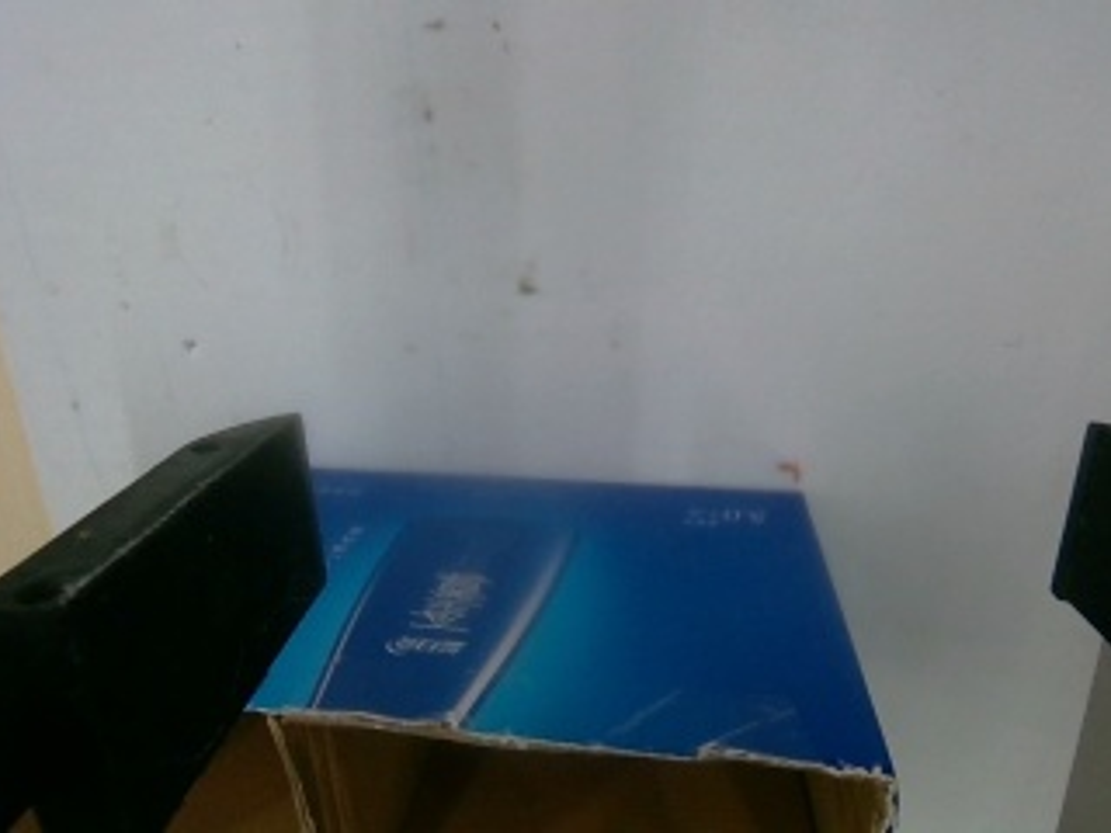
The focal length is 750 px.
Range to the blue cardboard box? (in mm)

211

